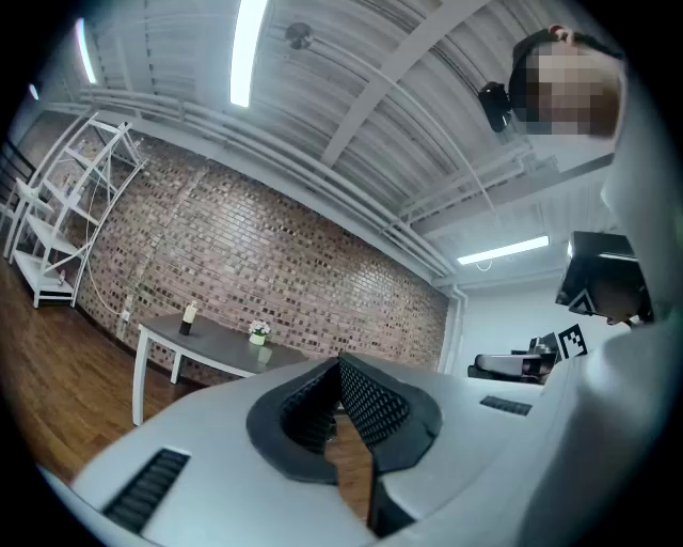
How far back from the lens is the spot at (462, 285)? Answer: 8.6 ft
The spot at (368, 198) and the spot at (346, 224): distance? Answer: 1.8 ft
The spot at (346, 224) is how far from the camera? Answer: 7.2 ft
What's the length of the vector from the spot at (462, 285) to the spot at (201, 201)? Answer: 13.6 ft
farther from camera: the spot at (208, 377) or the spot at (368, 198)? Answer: the spot at (368, 198)
